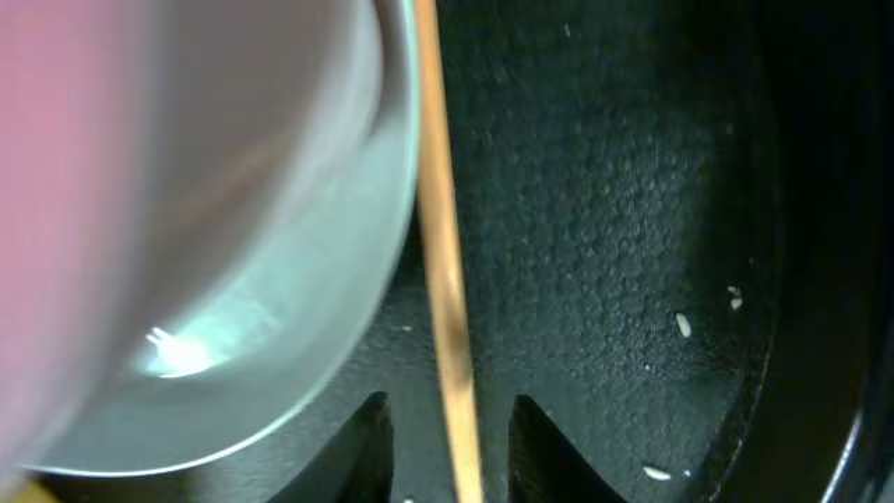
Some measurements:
[request] Tell me if the pale plate at (281, 308) is further right than the fingers.
(a) Yes (b) No
[reply] b
[request] What's the approach distance from the fingertips to the pale plate at (281, 308)?
(a) 1.3 cm (b) 2.4 cm
[reply] b
[request] The thin wooden chopstick at (444, 252): how far above or below the gripper axis, as the wrist camera sees it?
(a) up by 2.8 cm (b) down by 2.8 cm
[reply] a
